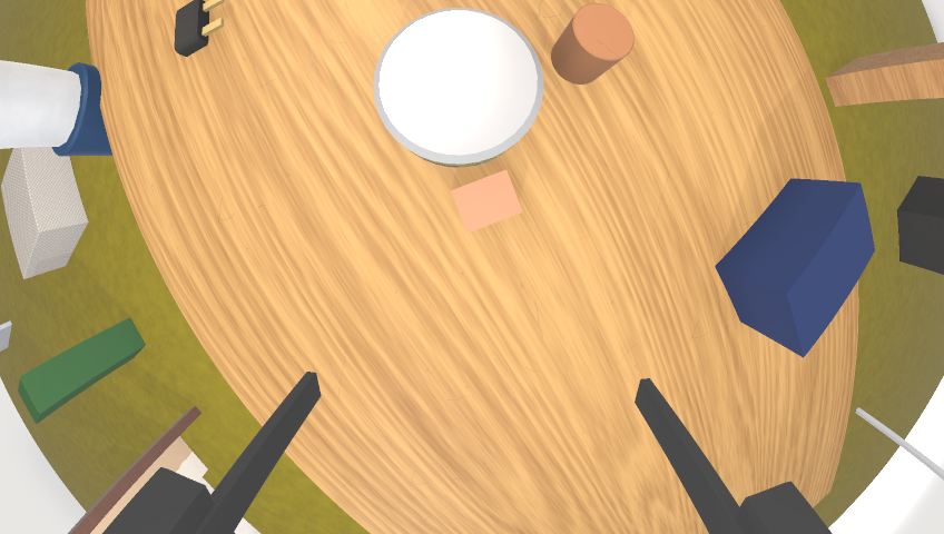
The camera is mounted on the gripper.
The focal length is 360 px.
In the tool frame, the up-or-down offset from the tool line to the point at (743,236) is 3.1 centimetres up.
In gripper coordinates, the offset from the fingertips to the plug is 19.2 centimetres to the left, 18.2 centimetres up and 9.3 centimetres forward.
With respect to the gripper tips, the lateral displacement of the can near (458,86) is 1.1 centimetres to the left.
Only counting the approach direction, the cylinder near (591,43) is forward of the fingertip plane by 7.5 centimetres.
